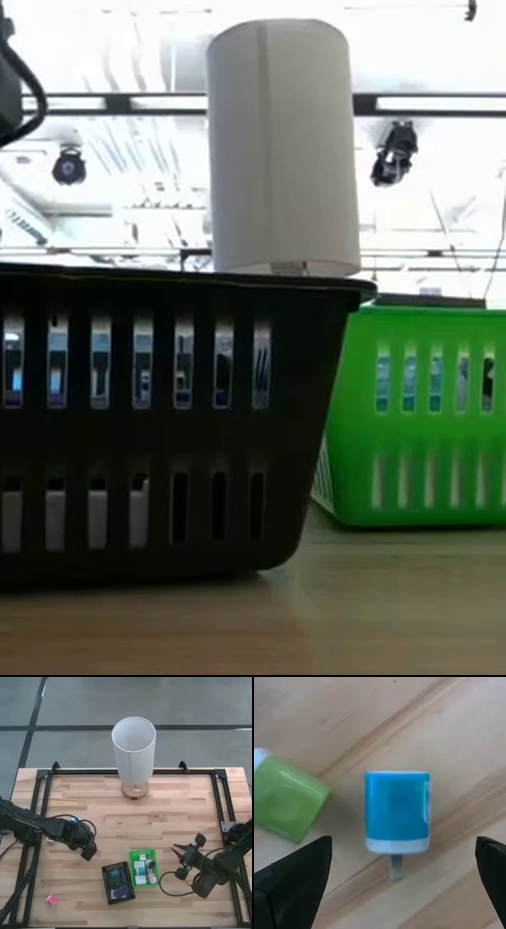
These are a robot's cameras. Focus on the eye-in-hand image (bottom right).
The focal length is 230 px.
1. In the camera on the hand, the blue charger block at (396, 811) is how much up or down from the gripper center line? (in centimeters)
Up 2.1 cm.
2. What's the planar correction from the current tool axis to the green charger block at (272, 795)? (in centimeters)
Left 5.2 cm and up 2.9 cm.
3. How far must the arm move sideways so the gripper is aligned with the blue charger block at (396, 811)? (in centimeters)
Left 0.5 cm.
